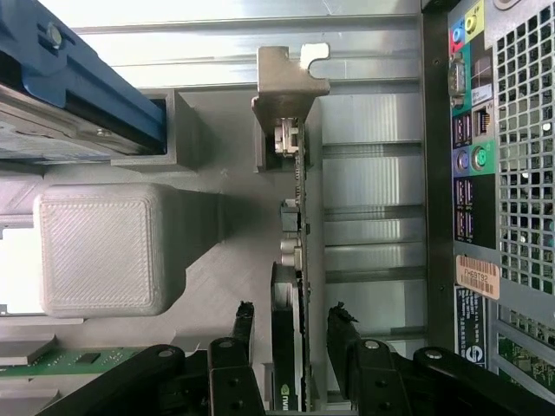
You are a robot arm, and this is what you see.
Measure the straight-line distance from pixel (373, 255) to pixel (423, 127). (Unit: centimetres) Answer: Approx. 8.3 centimeters.
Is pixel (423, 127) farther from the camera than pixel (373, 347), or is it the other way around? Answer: Pixel (423, 127).
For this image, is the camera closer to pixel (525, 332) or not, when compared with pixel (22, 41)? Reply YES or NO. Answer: NO.
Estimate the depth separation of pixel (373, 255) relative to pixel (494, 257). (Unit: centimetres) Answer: Approx. 5.4 centimeters.
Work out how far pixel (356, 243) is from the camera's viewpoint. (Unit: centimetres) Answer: Approx. 21.8 centimeters.
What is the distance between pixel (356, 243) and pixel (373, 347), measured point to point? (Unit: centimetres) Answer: Approx. 12.0 centimeters.
